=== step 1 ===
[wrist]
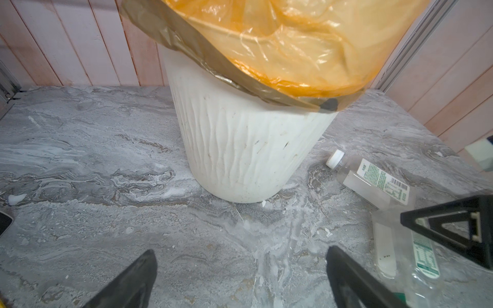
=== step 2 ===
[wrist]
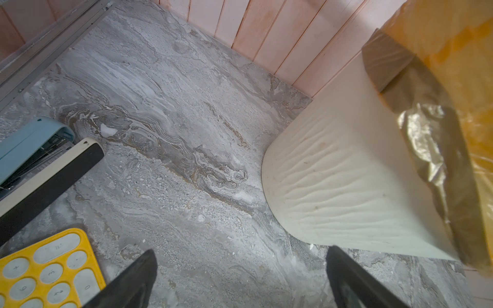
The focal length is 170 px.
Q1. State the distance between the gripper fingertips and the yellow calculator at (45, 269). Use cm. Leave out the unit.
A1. 21.7

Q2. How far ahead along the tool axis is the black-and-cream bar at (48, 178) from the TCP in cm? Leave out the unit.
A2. 9.0

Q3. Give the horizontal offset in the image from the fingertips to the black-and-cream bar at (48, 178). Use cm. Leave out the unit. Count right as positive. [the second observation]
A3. -19.4

